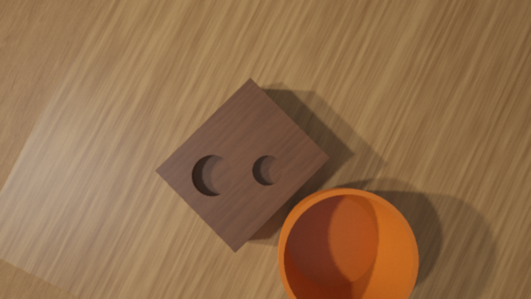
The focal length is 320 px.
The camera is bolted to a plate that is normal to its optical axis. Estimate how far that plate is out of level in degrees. 2
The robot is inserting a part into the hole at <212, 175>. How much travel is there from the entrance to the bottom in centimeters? 1.1
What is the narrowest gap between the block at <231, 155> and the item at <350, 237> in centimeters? 0.9
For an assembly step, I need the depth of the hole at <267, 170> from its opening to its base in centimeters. 1.0
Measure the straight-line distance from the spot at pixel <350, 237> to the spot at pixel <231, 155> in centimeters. 15.1
